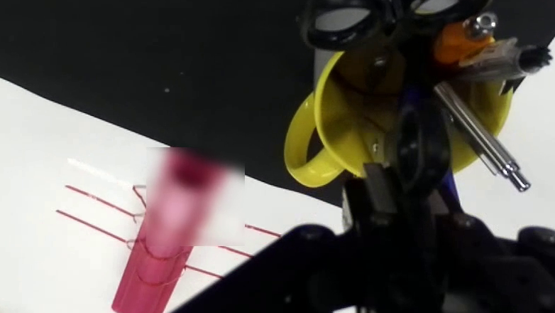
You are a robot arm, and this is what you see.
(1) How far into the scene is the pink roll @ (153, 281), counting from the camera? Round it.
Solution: Roughly 38 cm from the viewpoint.
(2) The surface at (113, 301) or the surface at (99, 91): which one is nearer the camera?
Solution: The surface at (99, 91), by the look of it.
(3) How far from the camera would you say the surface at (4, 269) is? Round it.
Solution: The camera is 44 cm from the surface at (4, 269).
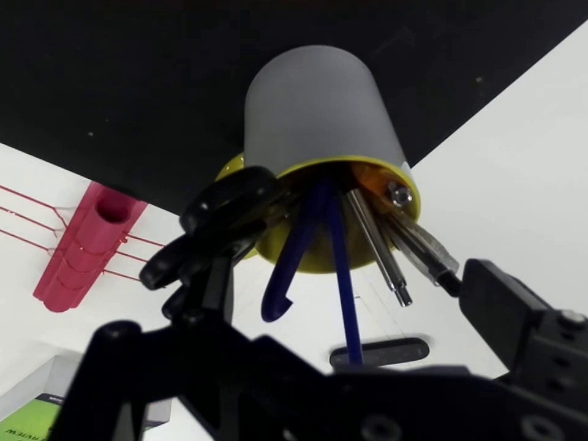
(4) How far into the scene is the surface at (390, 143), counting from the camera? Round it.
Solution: Roughly 19 cm from the viewpoint.
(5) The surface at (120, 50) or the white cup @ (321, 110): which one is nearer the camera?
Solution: The white cup @ (321, 110), by the look of it.
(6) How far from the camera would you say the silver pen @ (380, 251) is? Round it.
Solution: The camera is 19 cm from the silver pen @ (380, 251).
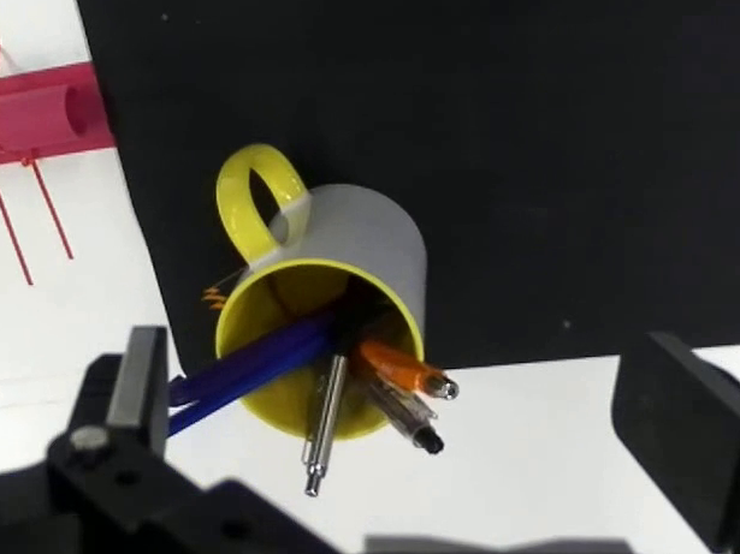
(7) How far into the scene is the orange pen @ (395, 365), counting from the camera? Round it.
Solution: Roughly 33 cm from the viewpoint.
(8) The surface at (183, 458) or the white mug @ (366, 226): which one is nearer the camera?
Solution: The white mug @ (366, 226), by the look of it.
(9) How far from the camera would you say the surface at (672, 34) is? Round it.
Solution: The camera is 37 cm from the surface at (672, 34).
